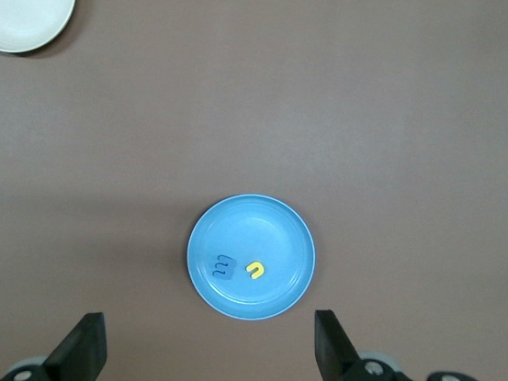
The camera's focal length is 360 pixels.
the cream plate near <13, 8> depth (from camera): 55.5 centimeters.
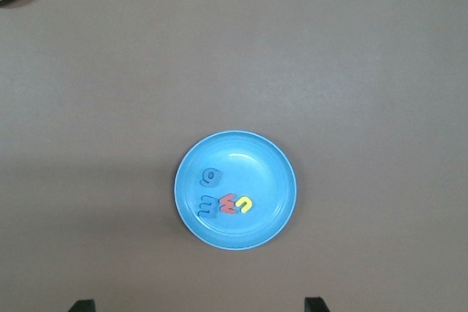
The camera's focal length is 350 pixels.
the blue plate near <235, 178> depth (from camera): 58.5 centimeters.
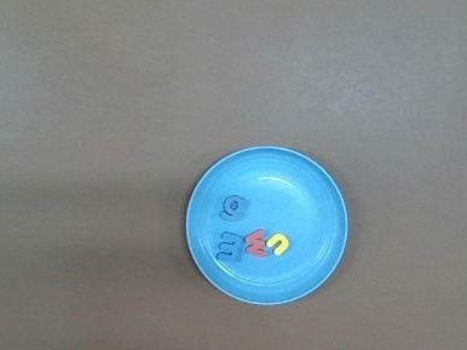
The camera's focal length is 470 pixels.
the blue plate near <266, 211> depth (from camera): 58.6 centimeters.
